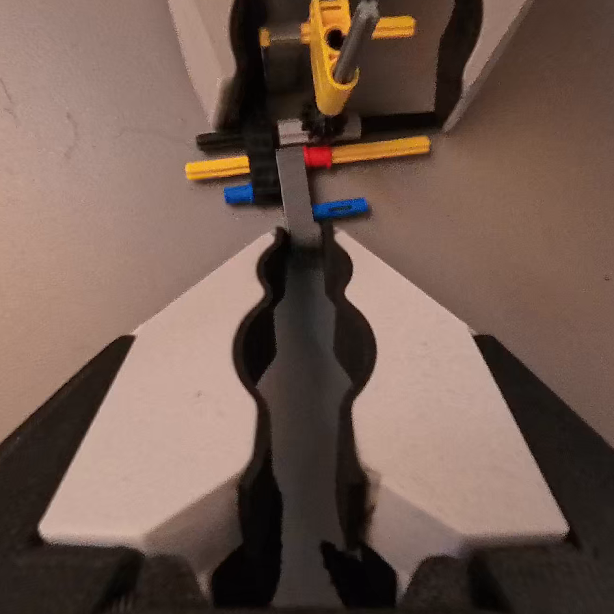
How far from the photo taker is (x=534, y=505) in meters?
0.07

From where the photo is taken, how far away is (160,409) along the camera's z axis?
0.08m

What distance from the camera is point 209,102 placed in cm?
13.9

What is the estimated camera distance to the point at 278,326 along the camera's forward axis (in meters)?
0.15

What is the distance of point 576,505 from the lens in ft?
0.22

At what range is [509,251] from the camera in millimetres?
163

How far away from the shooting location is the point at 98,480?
0.07m

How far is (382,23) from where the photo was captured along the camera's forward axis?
128 mm

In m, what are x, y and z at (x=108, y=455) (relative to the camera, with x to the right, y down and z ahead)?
(-0.028, 0.021, 0.074)

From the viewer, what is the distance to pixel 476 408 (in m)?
0.08

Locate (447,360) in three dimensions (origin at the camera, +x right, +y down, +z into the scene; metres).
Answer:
(0.024, 0.009, 0.089)

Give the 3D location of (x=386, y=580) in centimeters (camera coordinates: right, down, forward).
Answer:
(2.3, 7.8, 15.3)

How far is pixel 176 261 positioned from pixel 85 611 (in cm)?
10.5
